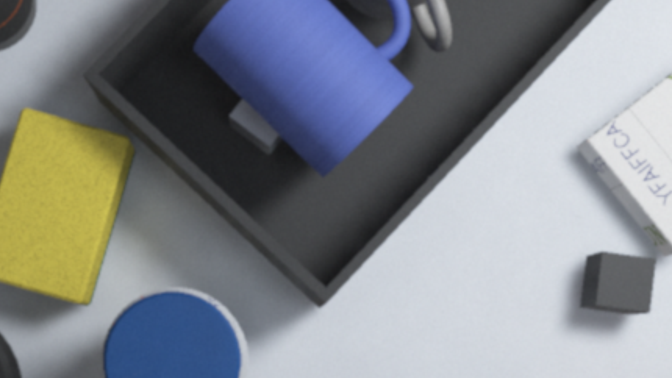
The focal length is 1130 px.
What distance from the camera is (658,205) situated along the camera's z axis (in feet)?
2.414

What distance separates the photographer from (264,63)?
2.118 feet

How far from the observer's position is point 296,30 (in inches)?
25.35

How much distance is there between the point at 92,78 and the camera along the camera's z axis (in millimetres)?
673

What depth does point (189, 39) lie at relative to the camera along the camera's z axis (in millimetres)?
754

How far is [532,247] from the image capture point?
0.753m

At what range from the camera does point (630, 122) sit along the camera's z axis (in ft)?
2.435

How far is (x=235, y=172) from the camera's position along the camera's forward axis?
743 mm

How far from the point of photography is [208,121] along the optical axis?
0.747 meters
